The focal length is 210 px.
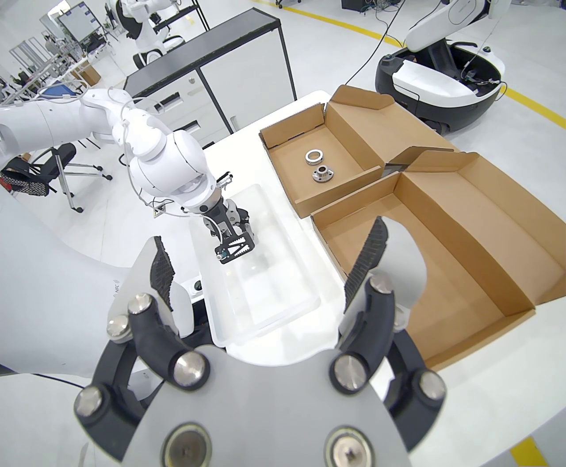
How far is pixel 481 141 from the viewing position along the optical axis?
1271 mm

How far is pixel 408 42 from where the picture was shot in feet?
3.988

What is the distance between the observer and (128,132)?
1.067 feet

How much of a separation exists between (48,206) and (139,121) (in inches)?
138.28

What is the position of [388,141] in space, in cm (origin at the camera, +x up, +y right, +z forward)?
(22.0, 30.0, 54.5)

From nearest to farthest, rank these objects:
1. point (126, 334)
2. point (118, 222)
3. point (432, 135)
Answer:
1. point (126, 334)
2. point (432, 135)
3. point (118, 222)

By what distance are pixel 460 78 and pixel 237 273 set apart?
177.2cm

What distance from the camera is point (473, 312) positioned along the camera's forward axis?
0.338 m

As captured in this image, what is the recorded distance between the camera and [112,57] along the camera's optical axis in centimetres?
366.9

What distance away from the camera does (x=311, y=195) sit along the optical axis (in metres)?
0.478

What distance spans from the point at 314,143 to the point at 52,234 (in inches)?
25.52

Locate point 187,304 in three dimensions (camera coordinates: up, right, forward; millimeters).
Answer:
(-211, -232, 563)

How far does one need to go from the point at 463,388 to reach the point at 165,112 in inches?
49.50

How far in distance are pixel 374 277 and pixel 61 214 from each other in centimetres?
342.0

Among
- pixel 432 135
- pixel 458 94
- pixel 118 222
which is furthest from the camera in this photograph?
pixel 118 222

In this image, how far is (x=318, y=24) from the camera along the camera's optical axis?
2834 millimetres

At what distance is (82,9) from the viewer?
10.608 feet

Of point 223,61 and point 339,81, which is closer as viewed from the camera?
point 223,61

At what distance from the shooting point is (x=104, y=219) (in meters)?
2.051

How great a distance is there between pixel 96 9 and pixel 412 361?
6211mm

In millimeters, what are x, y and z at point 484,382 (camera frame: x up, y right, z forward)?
(-245, 327, 291)

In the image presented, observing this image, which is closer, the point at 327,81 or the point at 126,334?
the point at 126,334

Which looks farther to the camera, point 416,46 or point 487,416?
point 416,46
